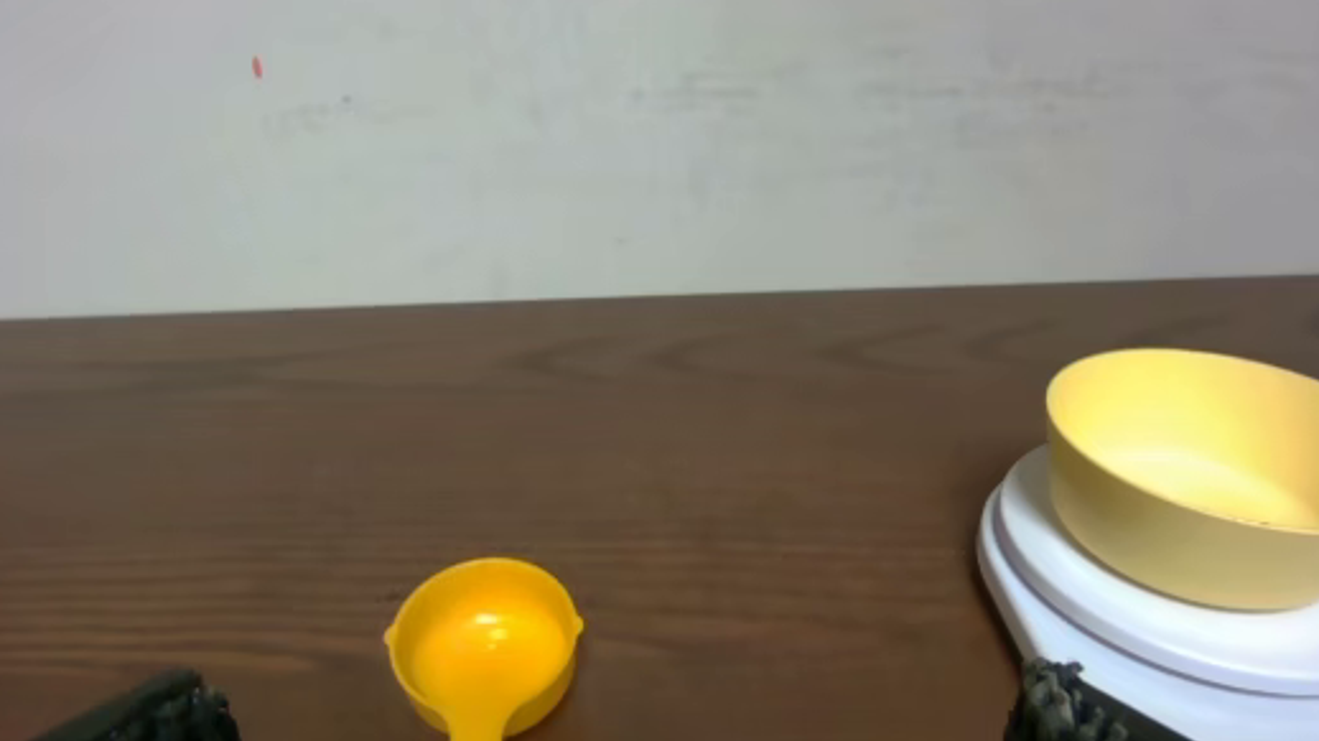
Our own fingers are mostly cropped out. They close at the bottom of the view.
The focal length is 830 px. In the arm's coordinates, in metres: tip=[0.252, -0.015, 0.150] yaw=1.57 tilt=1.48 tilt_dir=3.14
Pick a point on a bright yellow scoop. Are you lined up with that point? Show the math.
Bright yellow scoop: at (485, 673)
Where the gripper would land if lowered straight down: below the picture
Gap right in the picture ~ -0.052 m
Gap up in the picture ~ 0.145 m
Picture right, in the arm's axes = (cos(yaw), sin(yaw)) = (cos(1.57), sin(1.57)) = (0.001, 1.000)
Picture up, in the arm's axes = (-sin(yaw), cos(yaw)) = (-1.000, 0.001)
Move = gap right * picture right + gap up * picture up = -0.052 * (0.001, 1.000) + 0.145 * (-1.000, 0.001) = (-0.145, -0.052) m
Goal = tip + move = (0.252, -0.015) + (-0.145, -0.052) = (0.107, -0.067) m
Length of the move = sqrt((-0.145)**2 + (-0.052)**2) = 0.154 m
Lined up (within 0.02 m)? 0.154 >= 0.02, so no
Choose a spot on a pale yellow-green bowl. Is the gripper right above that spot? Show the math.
Pale yellow-green bowl: at (1236, 472)
Where the gripper would land if lowered straight down: below the picture
Gap right in the picture ~ 0.243 m
Gap up in the picture ~ 0.206 m
Picture right, in the arm's axes = (cos(yaw), sin(yaw)) = (cos(1.57), sin(1.57)) = (0.001, 1.000)
Picture up, in the arm's axes = (-sin(yaw), cos(yaw)) = (-1.000, 0.001)
Move = gap right * picture right + gap up * picture up = 0.243 * (0.001, 1.000) + 0.206 * (-1.000, 0.001) = (-0.206, 0.243) m
Goal = tip + move = (0.252, -0.015) + (-0.206, 0.243) = (0.046, 0.228) m
Length of the move = sqrt((-0.206)**2 + 0.243**2) = 0.319 m
Lined up (within 0.02 m)? 0.319 >= 0.02, so no
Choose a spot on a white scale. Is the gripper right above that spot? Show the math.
White scale: at (1231, 640)
Where the gripper would land if lowered straight down: below the picture
Gap right in the picture ~ 0.197 m
Gap up in the picture ~ 0.128 m
Picture right, in the arm's axes = (cos(yaw), sin(yaw)) = (cos(1.57), sin(1.57)) = (0.001, 1.000)
Picture up, in the arm's axes = (-sin(yaw), cos(yaw)) = (-1.000, 0.001)
Move = gap right * picture right + gap up * picture up = 0.197 * (0.001, 1.000) + 0.128 * (-1.000, 0.001) = (-0.128, 0.197) m
Goal = tip + move = (0.252, -0.015) + (-0.128, 0.197) = (0.124, 0.182) m
Length of the move = sqrt((-0.128)**2 + 0.197**2) = 0.235 m
Lined up (within 0.02 m)? 0.235 >= 0.02, so no
